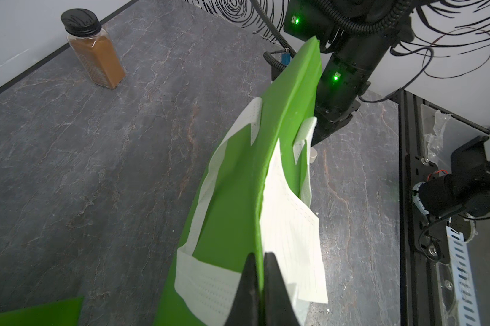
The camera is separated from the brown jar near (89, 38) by 289 mm.
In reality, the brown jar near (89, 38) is 56 mm wide.
